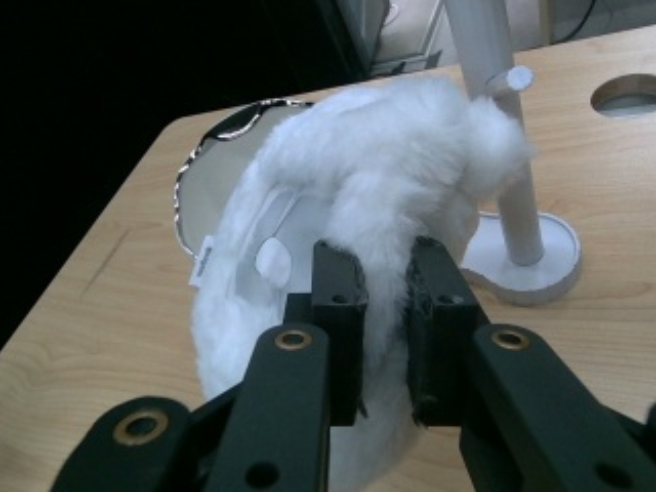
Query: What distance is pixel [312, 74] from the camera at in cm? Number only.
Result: 152.4
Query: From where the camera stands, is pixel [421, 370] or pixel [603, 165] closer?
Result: pixel [421, 370]
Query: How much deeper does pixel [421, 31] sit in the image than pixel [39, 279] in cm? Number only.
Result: 78.1
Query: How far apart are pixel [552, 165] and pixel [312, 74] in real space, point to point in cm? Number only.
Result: 134.4
